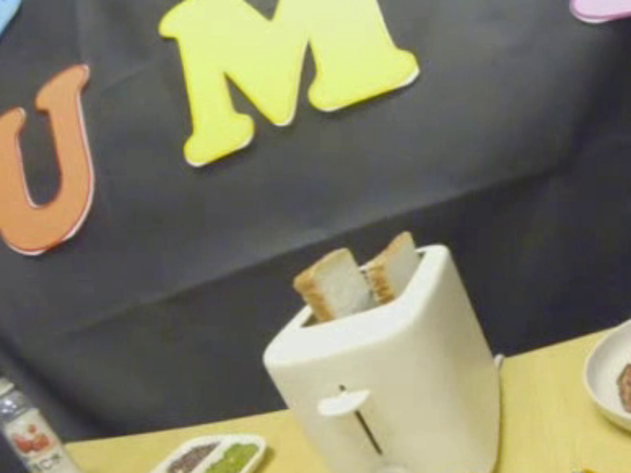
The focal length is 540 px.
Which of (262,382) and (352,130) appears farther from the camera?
(262,382)

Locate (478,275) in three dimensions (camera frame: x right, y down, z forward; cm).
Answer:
(20.4, 5.6, 63.9)

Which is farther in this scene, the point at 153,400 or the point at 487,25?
the point at 153,400

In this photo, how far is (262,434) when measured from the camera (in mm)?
584

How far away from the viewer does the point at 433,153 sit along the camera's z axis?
0.643 meters

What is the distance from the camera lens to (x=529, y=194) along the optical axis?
1.979 ft

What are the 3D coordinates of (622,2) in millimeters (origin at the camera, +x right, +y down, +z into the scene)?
(349, -353, 528)

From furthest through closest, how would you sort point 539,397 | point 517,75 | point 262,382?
point 262,382
point 517,75
point 539,397

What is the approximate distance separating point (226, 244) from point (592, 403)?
21.58 inches

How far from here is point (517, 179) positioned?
1.990 feet

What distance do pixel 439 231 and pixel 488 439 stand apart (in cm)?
35.7

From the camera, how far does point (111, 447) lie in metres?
0.745

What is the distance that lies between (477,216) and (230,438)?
1.411 ft

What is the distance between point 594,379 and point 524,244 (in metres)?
0.275

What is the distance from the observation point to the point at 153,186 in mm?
797

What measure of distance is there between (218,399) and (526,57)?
71.3 centimetres

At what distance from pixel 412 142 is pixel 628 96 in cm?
27.8

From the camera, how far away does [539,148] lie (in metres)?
0.592

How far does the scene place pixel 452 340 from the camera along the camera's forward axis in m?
0.359

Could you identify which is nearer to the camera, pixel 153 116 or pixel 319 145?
pixel 319 145

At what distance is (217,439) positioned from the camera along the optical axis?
597mm

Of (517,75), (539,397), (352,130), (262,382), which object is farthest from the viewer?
(262,382)

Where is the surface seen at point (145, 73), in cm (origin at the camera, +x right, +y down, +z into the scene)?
(-30.0, -28.9, 79.0)
